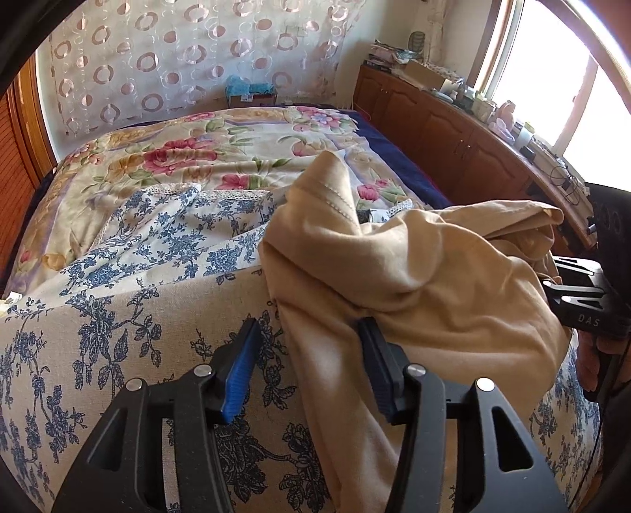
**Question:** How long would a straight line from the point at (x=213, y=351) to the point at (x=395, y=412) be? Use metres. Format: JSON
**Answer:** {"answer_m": 0.090}

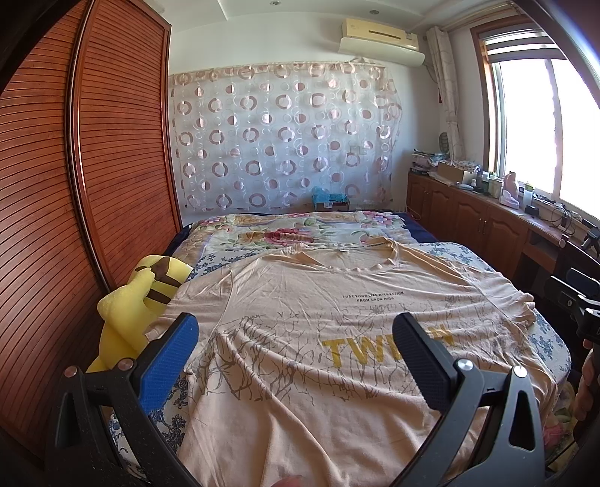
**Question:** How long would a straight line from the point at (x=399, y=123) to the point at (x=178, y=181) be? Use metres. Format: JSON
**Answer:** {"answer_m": 2.239}

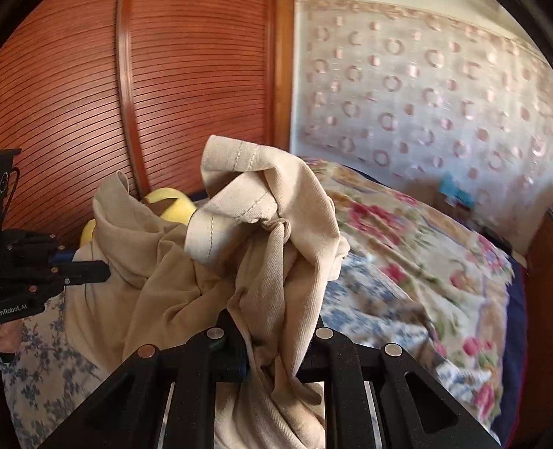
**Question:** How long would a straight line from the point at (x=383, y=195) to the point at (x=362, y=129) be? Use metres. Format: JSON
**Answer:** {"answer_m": 0.969}

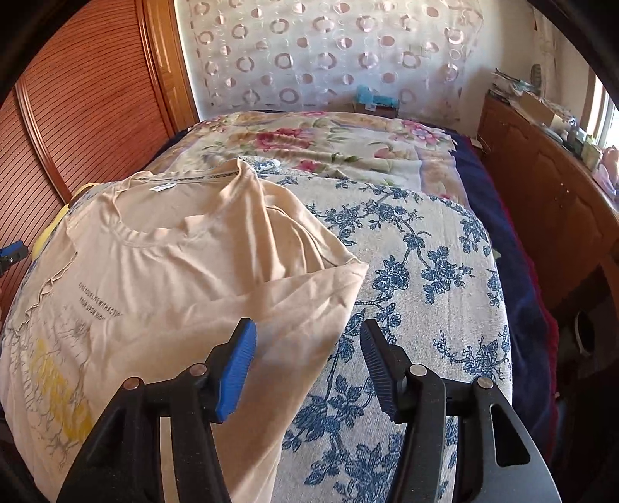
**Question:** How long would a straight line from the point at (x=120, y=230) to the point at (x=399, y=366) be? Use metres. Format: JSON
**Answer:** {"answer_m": 0.292}

